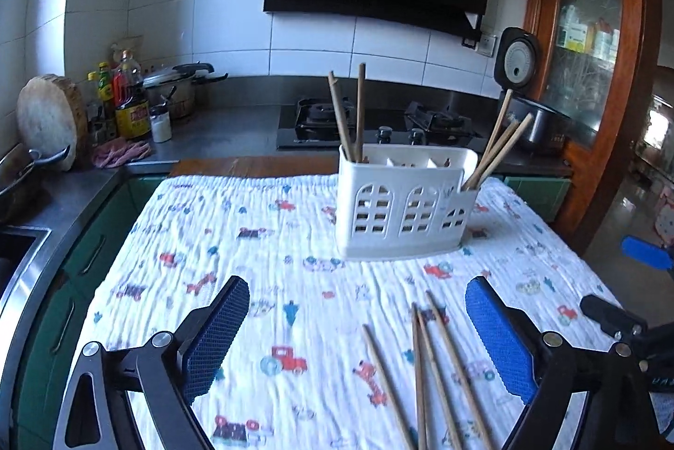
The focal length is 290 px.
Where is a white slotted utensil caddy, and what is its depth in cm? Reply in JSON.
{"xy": [402, 204], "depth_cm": 34.6}
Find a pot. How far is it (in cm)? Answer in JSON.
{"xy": [182, 77], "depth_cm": 78.5}
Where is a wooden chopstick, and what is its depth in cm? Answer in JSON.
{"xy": [482, 427], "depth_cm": 18.7}
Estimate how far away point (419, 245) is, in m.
0.39
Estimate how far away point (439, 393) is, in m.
0.22
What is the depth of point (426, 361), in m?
0.26
